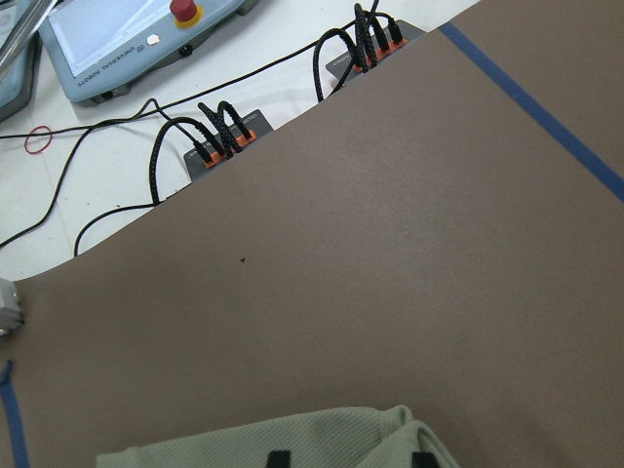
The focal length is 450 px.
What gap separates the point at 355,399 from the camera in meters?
0.251

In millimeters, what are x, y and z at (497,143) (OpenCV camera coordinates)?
(120, -58, 293)

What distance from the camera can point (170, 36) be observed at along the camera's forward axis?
0.528 meters

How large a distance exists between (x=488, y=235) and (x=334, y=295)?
0.100 meters

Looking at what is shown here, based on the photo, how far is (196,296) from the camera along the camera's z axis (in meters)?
0.302

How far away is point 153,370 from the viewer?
288 mm

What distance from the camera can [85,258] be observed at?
335 millimetres

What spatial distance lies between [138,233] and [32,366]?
115mm

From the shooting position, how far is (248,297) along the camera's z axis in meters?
0.292

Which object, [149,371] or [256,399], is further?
[149,371]

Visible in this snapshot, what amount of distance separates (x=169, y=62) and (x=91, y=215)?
20.8 cm

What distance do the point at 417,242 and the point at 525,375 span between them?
94 millimetres

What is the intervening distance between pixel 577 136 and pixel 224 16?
41.4 cm

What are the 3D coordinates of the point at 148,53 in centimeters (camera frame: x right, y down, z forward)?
(-19.2, -21.0, 52.7)

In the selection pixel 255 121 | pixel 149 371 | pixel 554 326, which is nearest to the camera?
pixel 554 326

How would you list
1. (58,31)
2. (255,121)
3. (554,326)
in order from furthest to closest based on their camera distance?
(58,31) → (255,121) → (554,326)

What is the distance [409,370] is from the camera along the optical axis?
25.1 centimetres

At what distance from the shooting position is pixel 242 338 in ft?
0.926

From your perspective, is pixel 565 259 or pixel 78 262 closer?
pixel 565 259

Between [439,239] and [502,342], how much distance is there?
2.72 inches

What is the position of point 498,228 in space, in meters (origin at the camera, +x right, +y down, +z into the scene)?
(0.111, -0.002, 0.270)

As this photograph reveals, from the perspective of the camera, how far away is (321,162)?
320 millimetres
